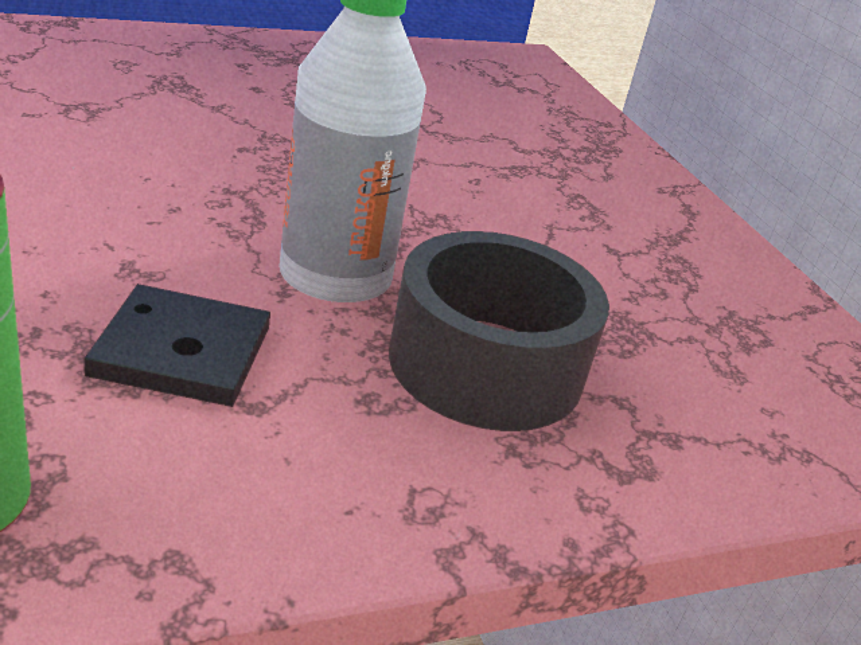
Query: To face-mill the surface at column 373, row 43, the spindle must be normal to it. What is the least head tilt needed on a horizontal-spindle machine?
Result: 30°.
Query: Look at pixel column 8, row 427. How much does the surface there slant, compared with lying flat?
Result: 90°.
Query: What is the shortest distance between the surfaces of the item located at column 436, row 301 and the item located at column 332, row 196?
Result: 2.5 centimeters.
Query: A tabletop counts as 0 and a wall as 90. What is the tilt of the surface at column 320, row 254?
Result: 90°.
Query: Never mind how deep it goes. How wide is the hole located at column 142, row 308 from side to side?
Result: 0.8 centimeters.
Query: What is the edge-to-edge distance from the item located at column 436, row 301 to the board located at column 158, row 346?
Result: 6.0 centimeters.
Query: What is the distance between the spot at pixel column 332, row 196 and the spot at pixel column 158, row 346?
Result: 10.9 centimeters.
